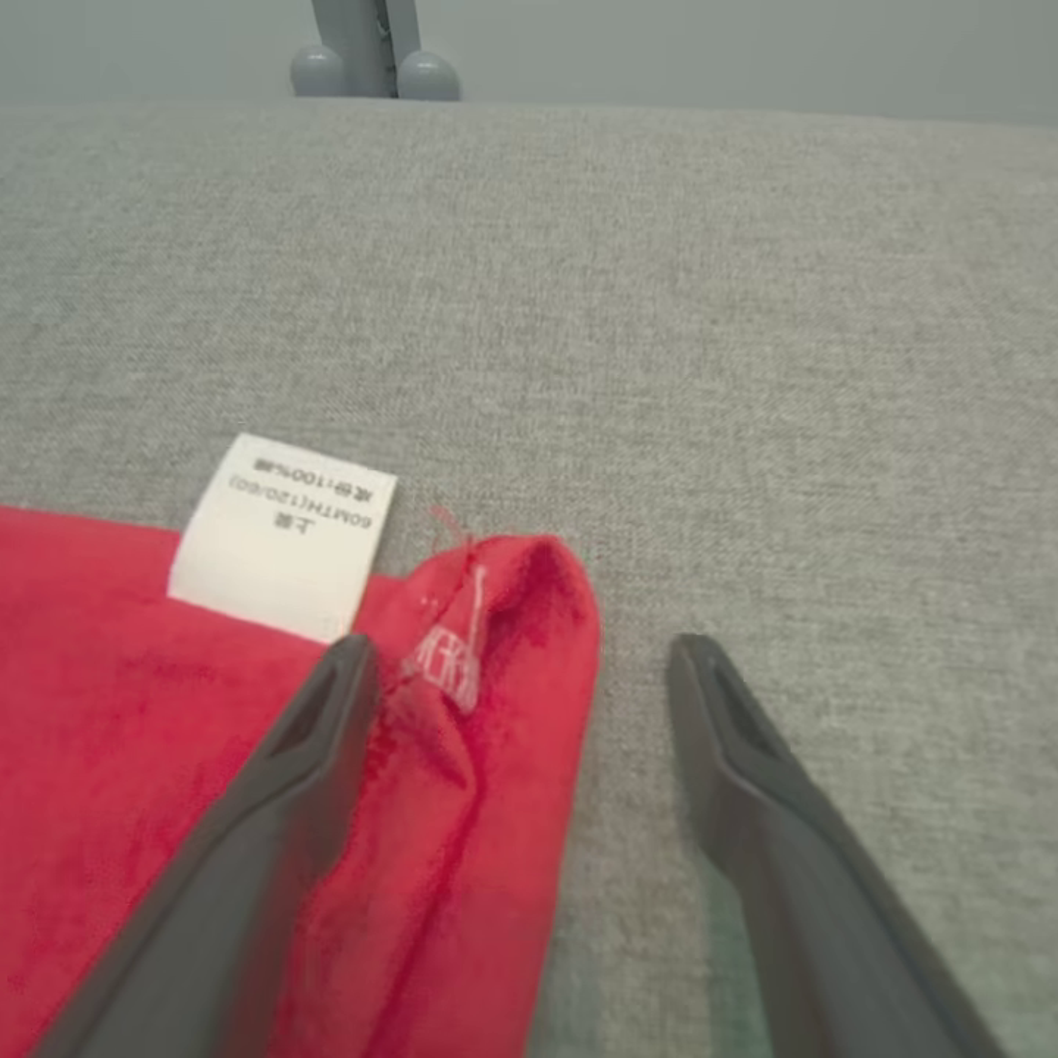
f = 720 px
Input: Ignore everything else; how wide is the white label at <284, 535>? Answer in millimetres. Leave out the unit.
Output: 27
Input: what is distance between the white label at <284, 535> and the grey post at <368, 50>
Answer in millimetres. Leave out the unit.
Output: 514
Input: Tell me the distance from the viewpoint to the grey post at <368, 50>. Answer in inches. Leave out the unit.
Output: 18.7
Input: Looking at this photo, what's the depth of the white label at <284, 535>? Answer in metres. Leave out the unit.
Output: 0.106
